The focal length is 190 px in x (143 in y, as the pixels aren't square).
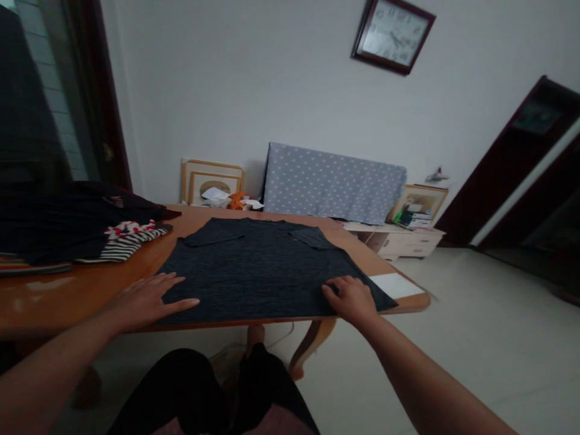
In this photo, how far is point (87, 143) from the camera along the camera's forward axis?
1223 mm

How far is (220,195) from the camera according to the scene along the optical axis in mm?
1646

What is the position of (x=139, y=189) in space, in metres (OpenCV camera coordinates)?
(-1.221, -0.299, 1.588)

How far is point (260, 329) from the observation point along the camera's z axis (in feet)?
3.00

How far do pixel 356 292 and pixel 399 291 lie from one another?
213mm

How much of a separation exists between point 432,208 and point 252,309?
2681 mm

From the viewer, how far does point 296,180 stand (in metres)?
1.59

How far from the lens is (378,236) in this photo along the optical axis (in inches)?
79.35

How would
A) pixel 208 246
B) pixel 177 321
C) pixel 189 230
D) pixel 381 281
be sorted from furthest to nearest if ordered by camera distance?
pixel 189 230
pixel 208 246
pixel 381 281
pixel 177 321

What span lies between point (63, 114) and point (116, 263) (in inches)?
56.04

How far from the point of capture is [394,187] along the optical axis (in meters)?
1.90

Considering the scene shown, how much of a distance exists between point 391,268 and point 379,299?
0.712 ft

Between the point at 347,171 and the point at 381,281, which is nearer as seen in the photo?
the point at 381,281

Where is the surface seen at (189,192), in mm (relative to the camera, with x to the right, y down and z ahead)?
(-873, -293, 1688)

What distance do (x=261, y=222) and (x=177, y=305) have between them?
1.876ft

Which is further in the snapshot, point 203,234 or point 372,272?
point 203,234

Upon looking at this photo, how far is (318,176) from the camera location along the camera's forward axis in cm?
161.7

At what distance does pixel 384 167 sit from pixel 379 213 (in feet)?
2.08

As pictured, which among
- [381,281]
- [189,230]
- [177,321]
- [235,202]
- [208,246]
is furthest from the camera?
[235,202]

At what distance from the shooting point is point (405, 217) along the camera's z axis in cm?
221.1

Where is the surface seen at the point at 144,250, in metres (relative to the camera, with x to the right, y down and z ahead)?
(-0.409, 0.125, 0.542)

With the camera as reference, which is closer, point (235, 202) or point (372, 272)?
point (372, 272)

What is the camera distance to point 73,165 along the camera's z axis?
126.1 centimetres
